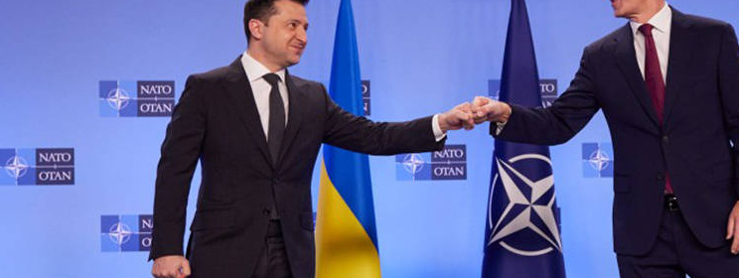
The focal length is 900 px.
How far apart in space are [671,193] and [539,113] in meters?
0.61

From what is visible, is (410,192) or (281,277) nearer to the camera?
(281,277)

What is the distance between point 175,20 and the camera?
452 centimetres

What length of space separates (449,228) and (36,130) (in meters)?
2.06

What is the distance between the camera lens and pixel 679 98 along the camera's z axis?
2.68 metres

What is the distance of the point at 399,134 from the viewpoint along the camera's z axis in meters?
3.24

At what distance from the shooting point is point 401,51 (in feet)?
14.8

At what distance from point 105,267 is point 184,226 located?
1750 mm

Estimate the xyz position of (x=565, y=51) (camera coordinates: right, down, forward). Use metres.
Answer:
(1.00, -0.45, 4.55)

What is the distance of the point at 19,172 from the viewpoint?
4.47m

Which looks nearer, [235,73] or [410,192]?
[235,73]

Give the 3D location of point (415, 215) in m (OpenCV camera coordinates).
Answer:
(0.23, 0.38, 4.49)

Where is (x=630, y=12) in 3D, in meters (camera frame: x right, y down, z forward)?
(0.86, -0.42, 2.91)

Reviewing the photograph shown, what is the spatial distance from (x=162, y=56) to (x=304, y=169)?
71.1 inches

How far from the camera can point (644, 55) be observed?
283 cm

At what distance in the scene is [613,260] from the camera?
4.54m

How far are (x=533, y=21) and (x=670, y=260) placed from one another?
6.89 feet

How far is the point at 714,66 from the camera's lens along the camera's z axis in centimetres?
269

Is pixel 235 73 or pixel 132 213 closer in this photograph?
pixel 235 73

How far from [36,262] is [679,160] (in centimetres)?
316

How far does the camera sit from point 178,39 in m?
4.52
